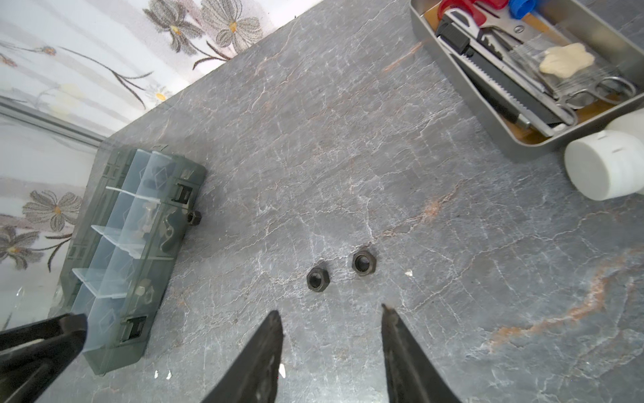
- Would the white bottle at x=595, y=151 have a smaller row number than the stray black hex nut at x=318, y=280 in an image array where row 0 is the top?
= yes
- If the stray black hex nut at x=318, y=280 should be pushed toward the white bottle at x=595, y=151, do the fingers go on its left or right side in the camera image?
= left
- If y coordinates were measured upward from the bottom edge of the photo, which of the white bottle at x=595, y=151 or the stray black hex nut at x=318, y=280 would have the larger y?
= the white bottle
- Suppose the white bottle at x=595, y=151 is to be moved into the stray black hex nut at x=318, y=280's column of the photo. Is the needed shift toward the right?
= no
